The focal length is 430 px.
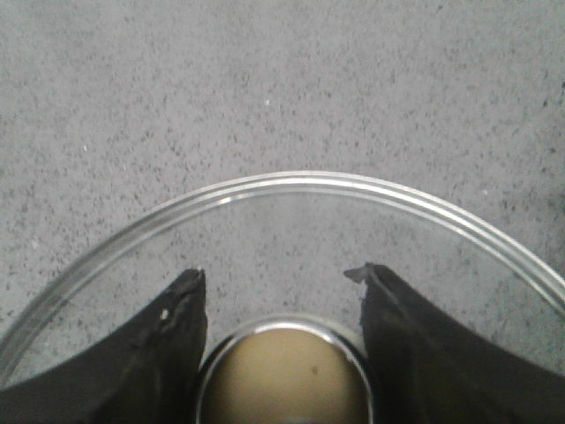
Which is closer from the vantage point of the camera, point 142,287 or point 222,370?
point 222,370

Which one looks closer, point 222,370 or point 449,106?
point 222,370

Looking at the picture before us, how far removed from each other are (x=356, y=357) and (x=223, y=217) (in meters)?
0.127

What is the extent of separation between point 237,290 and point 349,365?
3.74 inches

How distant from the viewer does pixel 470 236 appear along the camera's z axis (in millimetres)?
203

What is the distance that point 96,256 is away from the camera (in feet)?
0.683

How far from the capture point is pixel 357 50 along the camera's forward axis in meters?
0.314

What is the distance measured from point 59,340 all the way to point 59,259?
42 millimetres

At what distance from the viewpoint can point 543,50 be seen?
0.299 m

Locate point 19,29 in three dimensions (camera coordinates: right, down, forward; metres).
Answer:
(-0.219, -0.137, 0.365)

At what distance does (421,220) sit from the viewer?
0.691ft

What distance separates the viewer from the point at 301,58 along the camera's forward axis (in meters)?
0.312

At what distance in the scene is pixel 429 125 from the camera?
0.840 feet

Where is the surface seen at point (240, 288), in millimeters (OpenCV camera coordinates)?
(-19, 41, 192)

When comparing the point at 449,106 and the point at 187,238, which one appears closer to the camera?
the point at 187,238

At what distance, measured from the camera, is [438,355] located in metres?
0.071

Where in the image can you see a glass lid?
(291, 187)

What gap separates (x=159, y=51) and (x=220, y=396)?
0.938ft
